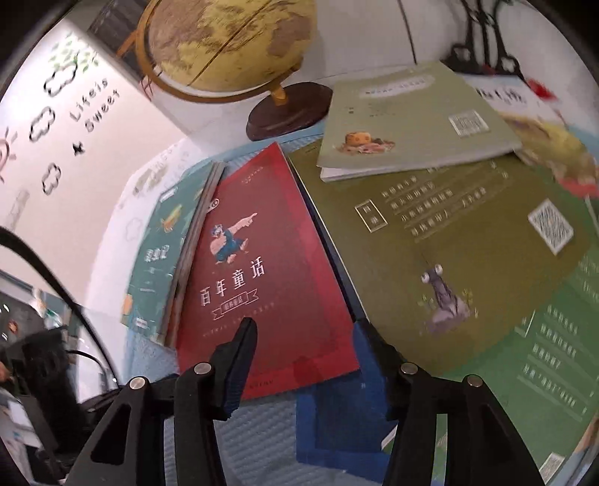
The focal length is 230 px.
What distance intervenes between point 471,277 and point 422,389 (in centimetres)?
6.8

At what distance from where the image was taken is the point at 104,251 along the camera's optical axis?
1.427 feet

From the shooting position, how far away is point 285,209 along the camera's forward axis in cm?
18.6

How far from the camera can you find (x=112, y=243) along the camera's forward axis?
1.356 ft

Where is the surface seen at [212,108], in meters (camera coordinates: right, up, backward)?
(-0.174, 0.301, -0.350)

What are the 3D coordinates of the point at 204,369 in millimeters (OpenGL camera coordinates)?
(-36, -39, -73)

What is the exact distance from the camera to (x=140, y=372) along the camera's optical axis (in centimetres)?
20.5

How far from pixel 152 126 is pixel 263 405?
6.420ft

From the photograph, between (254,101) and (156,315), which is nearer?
(156,315)

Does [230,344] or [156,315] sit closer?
[230,344]

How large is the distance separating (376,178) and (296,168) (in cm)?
7.9

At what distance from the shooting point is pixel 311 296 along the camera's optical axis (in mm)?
149

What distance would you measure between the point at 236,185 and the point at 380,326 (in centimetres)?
20.0

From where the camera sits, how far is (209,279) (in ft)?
0.646

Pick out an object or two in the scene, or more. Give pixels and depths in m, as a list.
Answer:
- red book [261, 280]: 0.171 m
- dark blue book [337, 411]: 0.116 m

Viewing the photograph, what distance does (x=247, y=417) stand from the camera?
0.458 feet

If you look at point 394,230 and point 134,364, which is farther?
point 134,364

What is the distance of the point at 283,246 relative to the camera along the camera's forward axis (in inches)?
6.81
